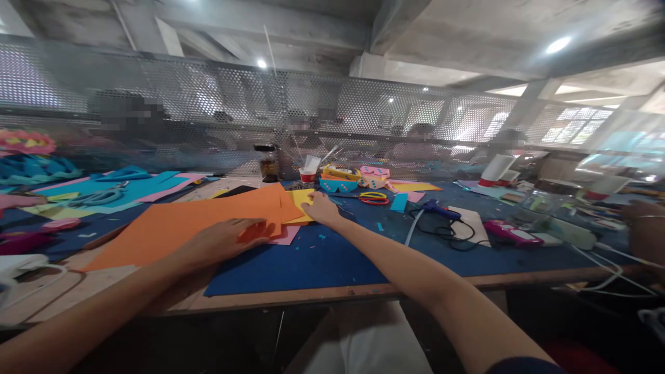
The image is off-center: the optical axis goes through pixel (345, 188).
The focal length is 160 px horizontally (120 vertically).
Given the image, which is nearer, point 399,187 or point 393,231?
point 393,231

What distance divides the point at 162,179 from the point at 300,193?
19.85 inches

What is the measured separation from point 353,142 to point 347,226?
136.8cm

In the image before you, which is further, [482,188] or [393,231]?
[482,188]

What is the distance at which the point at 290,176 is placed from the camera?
733mm

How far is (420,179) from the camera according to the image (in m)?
0.849

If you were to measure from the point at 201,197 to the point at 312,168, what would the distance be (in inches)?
15.02

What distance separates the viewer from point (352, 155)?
4.138ft

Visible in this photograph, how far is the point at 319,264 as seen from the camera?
294 mm

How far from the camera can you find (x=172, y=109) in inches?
26.99

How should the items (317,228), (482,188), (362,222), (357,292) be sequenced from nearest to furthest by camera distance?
1. (357,292)
2. (317,228)
3. (362,222)
4. (482,188)

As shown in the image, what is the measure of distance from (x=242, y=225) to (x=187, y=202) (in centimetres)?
31.4

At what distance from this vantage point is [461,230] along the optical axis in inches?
16.67

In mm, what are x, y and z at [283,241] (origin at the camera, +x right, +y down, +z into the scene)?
(-131, 149, 342)

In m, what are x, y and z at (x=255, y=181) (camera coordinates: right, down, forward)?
(-0.363, -0.034, 0.659)

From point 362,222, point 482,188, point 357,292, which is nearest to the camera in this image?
point 357,292

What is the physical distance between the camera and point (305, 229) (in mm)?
387

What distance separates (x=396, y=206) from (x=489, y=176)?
0.602 m

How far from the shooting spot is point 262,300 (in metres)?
0.233

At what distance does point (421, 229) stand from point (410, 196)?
229 mm

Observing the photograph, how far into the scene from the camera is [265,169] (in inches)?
25.15

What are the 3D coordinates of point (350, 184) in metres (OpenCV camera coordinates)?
(0.021, -0.014, 0.612)

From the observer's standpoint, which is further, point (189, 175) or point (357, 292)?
point (189, 175)
